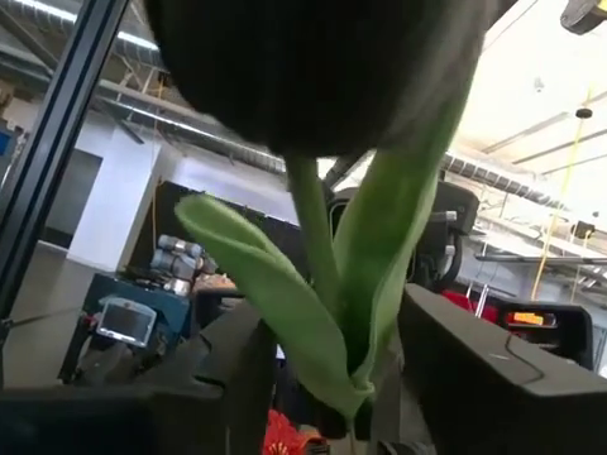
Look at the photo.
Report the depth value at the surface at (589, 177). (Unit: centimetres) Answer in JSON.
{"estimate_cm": 399.7}
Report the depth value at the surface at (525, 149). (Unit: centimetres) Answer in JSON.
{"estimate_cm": 402.2}
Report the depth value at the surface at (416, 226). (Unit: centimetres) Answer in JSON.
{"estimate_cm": 8.1}
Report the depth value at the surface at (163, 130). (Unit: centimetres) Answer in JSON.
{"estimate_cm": 498.4}
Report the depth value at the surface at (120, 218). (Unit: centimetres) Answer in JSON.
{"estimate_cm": 487.8}
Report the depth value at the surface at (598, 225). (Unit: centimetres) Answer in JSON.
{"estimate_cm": 429.3}
